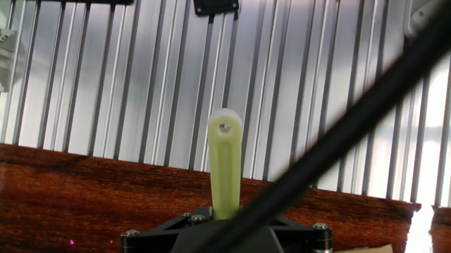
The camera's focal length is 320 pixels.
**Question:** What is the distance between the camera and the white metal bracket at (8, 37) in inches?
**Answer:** 19.4 inches

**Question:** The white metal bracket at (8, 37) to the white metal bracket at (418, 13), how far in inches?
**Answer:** 25.6 inches

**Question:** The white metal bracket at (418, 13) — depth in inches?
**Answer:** 20.1 inches

